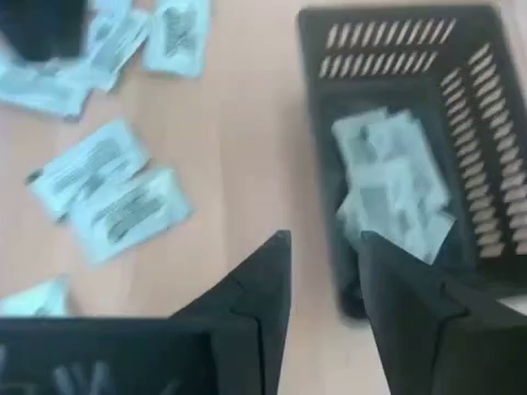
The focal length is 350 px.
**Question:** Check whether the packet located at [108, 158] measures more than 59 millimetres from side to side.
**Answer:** Nope.

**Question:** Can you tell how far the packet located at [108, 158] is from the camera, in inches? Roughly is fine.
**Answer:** 8 inches, roughly.

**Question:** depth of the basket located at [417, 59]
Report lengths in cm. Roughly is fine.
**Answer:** Its depth is about 22 centimetres.

